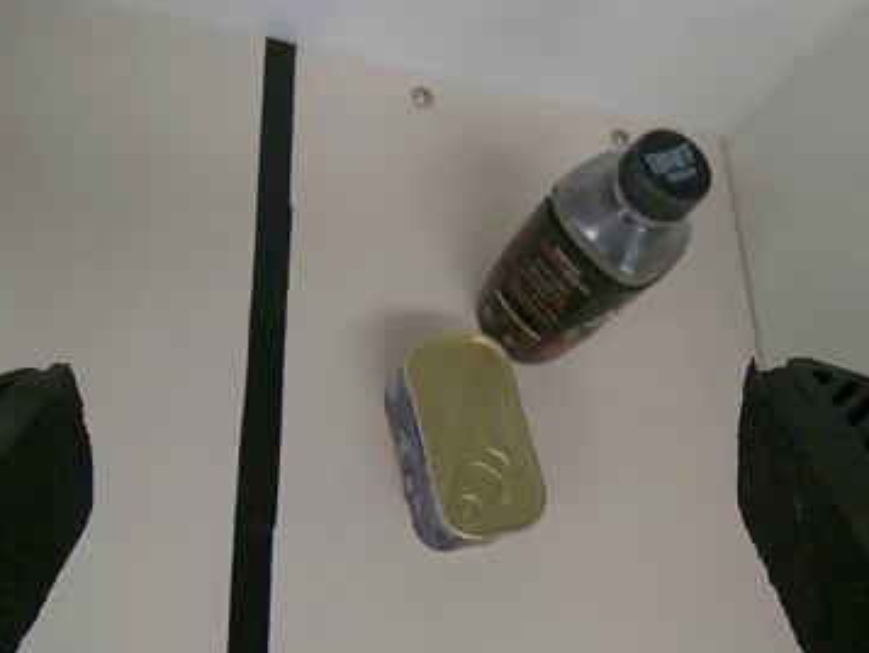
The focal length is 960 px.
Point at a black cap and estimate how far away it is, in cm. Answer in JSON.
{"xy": [663, 171], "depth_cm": 41.7}
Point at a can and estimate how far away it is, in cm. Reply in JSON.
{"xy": [473, 488], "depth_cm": 45.2}
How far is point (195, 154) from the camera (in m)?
0.52
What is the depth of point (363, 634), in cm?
45.0
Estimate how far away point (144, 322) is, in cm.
47.2
